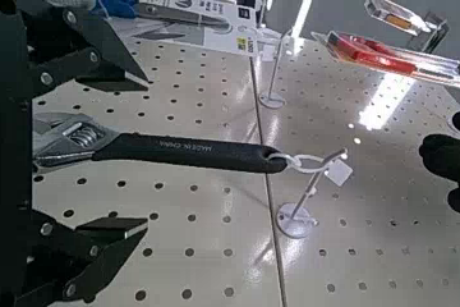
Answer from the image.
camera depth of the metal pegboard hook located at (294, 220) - 247 mm
